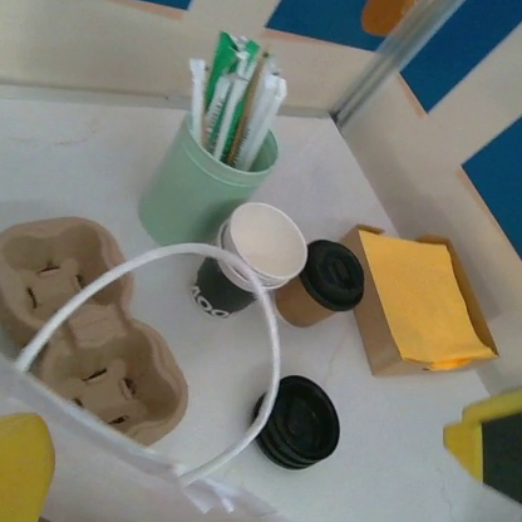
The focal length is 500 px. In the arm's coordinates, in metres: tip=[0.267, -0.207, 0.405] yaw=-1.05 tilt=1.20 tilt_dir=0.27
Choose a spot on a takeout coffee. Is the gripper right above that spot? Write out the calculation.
Takeout coffee: pixel (320, 282)
Spot straight below the gripper: below the picture
Error right in the picture ≈ 0.208 m
Error up in the picture ≈ 0.282 m
Picture right, in the arm's axes = (cos(yaw), sin(yaw)) = (cos(-1.05), sin(-1.05)) = (0.498, -0.867)
Picture up, in the arm's axes = (-sin(yaw), cos(yaw)) = (0.867, 0.498)
Move = error right × picture right + error up × picture up = 0.208 × (0.498, -0.867) + 0.282 × (0.867, 0.498) = (0.348, -0.040) m
Goal = tip + move = (0.267, -0.207) + (0.348, -0.040) = (0.615, -0.247) m
Distance to move = √(0.348² + (-0.040)²) = 0.350 m
Lined up (within 0.02 m)? 0.350 ≥ 0.02, so no
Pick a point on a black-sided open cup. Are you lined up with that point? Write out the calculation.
Black-sided open cup: pixel (251, 255)
Spot straight below the gripper: below the picture
Error right in the picture ≈ 0.109 m
Error up in the picture ≈ 0.261 m
Picture right, in the arm's axes = (cos(yaw), sin(yaw)) = (cos(-1.05), sin(-1.05)) = (0.498, -0.867)
Picture up, in the arm's axes = (-sin(yaw), cos(yaw)) = (0.867, 0.498)
Move = error right × picture right + error up × picture up = 0.109 × (0.498, -0.867) + 0.261 × (0.867, 0.498) = (0.281, 0.035) m
Goal = tip + move = (0.267, -0.207) + (0.281, 0.035) = (0.548, -0.172) m
Distance to move = √(0.281² + 0.035²) = 0.283 m
Lined up (within 0.02 m)? 0.283 ≥ 0.02, so no
